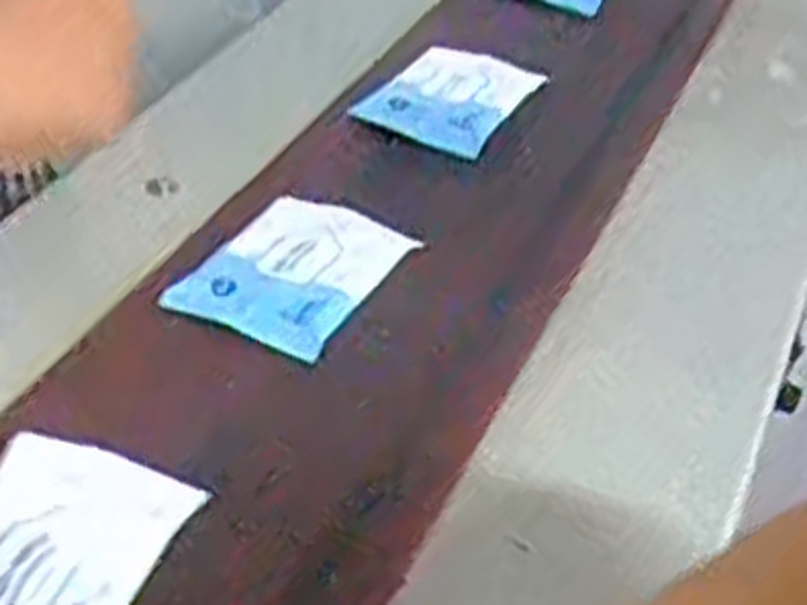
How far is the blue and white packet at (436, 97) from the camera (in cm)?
95.0
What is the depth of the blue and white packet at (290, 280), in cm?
73.3
